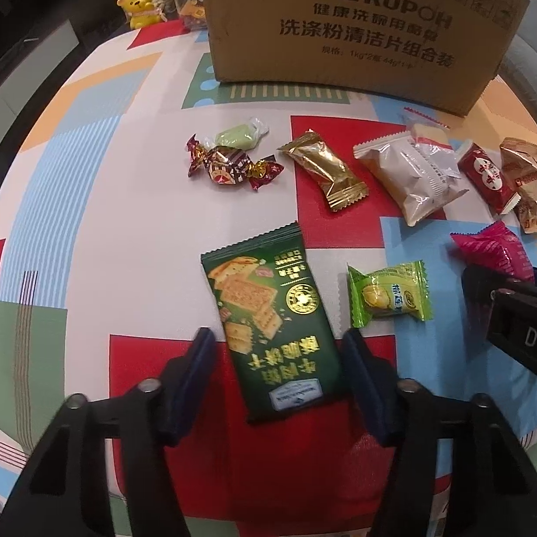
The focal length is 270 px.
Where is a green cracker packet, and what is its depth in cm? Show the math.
Location: (280, 340)
Endpoints: (226, 338), (324, 309)
Apparent size = sqrt((324 - 226)^2 + (338 - 309)^2) = 102 px
Actual size: about 4.6 cm
Depth = focal length * actual size / apparent size = 270 * 4.6 / 102 = 12.2 cm
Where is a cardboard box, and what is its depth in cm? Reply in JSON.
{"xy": [399, 54], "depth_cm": 13.7}
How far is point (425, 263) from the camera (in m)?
0.136
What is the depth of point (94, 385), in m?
0.113
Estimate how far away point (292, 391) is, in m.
0.107
